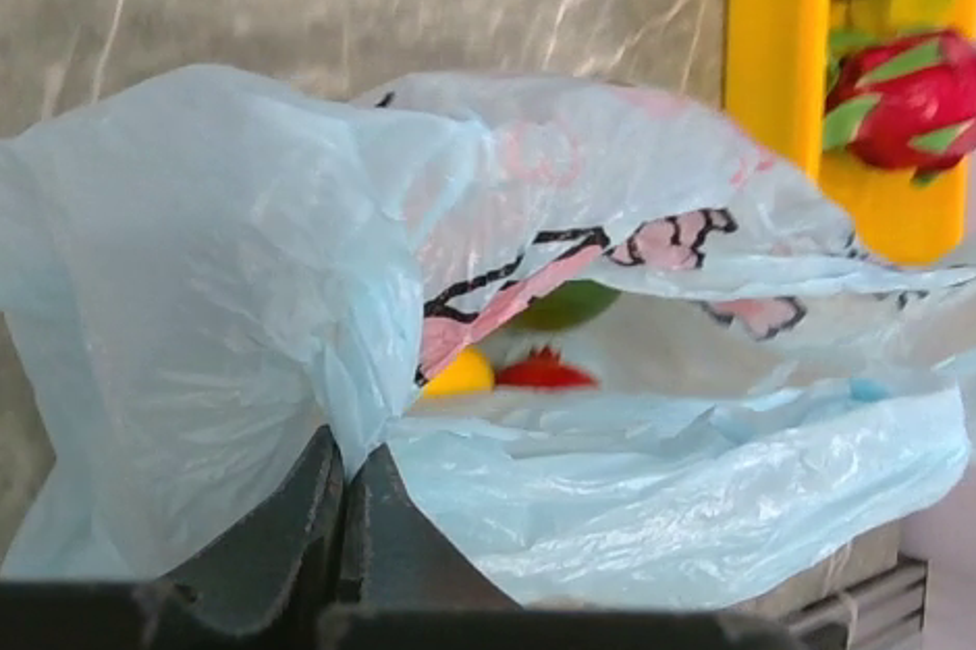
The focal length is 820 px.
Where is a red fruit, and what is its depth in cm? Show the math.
Pixel: (918, 100)
Endpoints: (918, 34), (918, 169)
Span in the image = 169 - 34 = 135 px
Actual span: about 8.4 cm
Distance = focal length * actual span / span in the image = 820 * 8.4 / 135 = 51.0 cm
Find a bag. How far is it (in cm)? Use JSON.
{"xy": [231, 262], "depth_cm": 14.3}
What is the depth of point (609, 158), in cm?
15.9
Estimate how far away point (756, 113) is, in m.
0.469
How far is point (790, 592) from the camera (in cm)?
60.8
